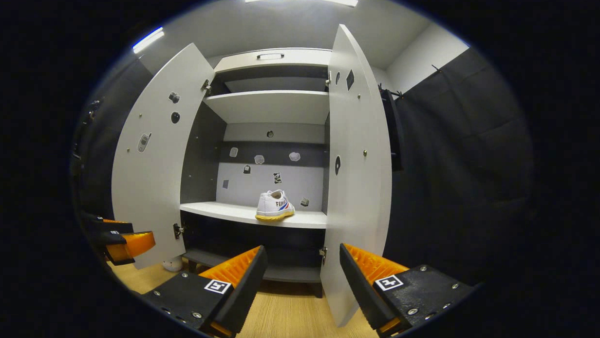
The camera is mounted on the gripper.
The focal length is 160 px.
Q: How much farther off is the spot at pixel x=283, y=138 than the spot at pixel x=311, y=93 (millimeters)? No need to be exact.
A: 233 mm
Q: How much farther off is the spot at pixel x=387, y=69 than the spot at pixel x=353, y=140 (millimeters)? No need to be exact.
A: 1307 mm
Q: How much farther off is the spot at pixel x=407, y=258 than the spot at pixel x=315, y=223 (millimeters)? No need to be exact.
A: 247 mm
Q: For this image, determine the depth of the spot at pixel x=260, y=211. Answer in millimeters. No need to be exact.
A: 352 mm
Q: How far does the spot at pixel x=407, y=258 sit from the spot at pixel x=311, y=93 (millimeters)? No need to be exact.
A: 1111 mm
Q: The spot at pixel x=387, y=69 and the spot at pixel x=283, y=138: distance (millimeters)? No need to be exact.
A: 2149 mm
